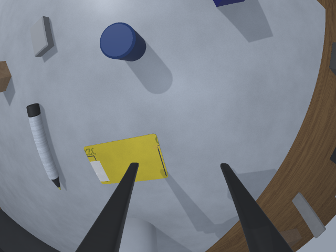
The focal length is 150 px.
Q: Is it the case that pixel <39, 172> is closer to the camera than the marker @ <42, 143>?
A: nope
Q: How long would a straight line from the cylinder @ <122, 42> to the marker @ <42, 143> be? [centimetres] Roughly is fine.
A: 15 centimetres
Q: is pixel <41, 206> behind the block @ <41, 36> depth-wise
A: yep
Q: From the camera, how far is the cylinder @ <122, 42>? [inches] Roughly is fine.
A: 3 inches
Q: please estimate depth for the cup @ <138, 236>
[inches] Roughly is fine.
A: 6 inches
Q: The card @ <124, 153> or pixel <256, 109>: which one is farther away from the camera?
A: the card @ <124, 153>
